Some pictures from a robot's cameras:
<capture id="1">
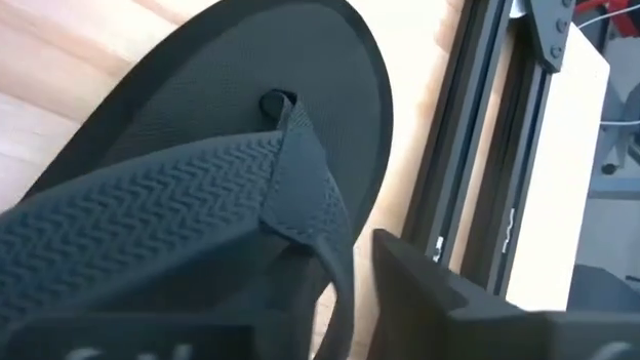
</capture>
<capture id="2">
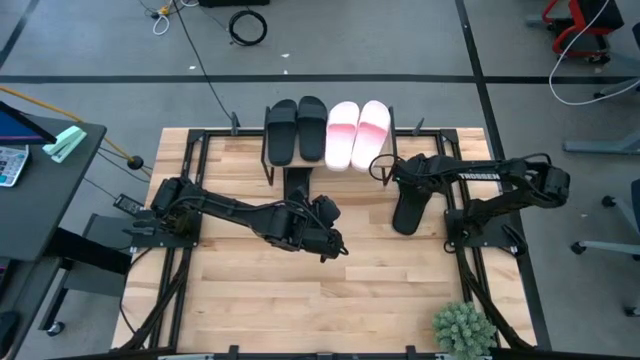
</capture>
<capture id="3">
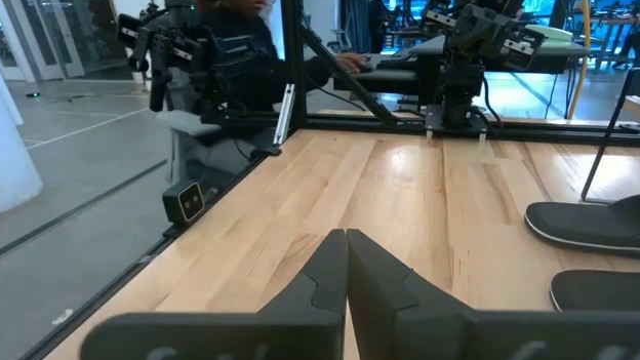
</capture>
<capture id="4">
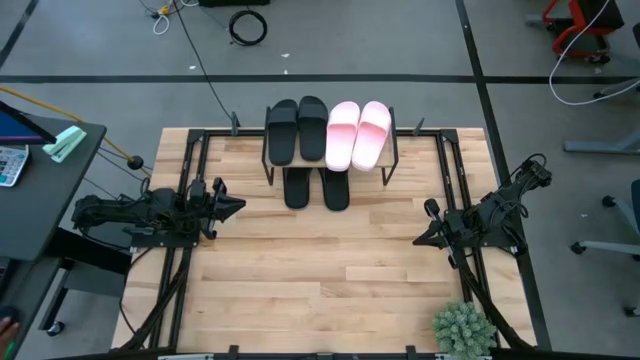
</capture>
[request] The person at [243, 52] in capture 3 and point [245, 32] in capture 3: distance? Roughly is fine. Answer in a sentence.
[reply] The direct distance between the person at [243, 52] in capture 3 and point [245, 32] in capture 3 works out to 10 centimeters.
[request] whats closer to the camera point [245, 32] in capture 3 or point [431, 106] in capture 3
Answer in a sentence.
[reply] Of the two, point [245, 32] in capture 3 and point [431, 106] in capture 3, the one nearest the camera is point [431, 106] in capture 3.
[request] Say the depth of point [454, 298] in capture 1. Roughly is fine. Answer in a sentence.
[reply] In camera coordinates, point [454, 298] in capture 1 has a depth of 6 centimeters.
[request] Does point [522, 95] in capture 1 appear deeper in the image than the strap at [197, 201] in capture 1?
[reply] yes
